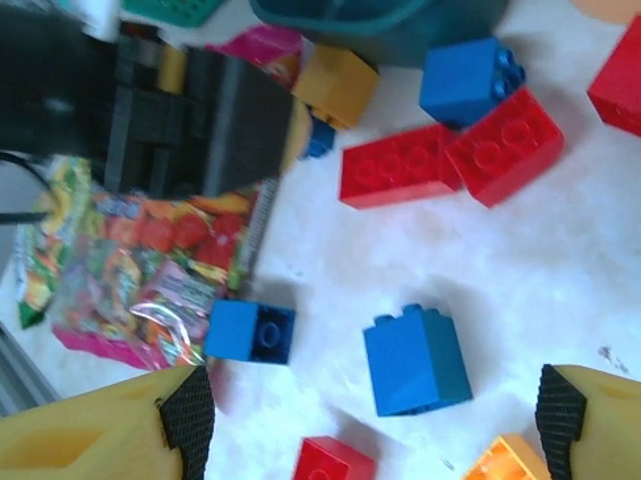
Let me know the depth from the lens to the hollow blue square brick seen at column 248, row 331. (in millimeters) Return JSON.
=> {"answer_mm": 281}
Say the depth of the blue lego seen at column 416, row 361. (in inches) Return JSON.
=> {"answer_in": 8.6}
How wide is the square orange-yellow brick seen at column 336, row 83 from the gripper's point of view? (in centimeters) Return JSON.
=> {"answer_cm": 4.4}
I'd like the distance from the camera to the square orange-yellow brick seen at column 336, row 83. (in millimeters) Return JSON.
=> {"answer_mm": 306}
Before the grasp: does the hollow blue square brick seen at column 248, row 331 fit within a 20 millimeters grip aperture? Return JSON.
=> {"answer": false}
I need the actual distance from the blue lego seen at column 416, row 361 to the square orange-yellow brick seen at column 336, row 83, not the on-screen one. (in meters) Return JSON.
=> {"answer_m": 0.167}
